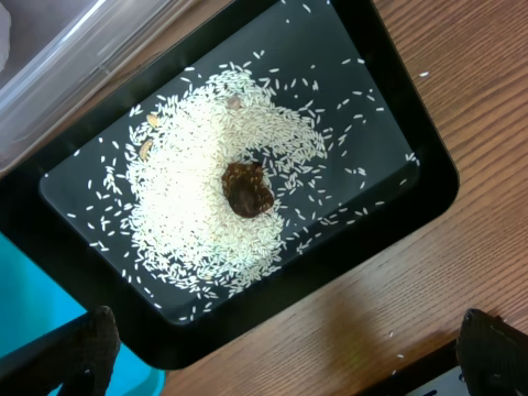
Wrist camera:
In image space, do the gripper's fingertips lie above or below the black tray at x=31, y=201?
The gripper's fingertips appear below the black tray at x=31, y=201 in the picture.
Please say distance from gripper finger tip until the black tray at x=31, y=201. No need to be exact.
24 centimetres, roughly.
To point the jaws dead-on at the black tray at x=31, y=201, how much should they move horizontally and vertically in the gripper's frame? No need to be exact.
Shift 18 centimetres to the left and 4 centimetres down.
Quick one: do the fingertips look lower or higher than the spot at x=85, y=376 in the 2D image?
In the 2D image, the fingertips appear higher than the spot at x=85, y=376.
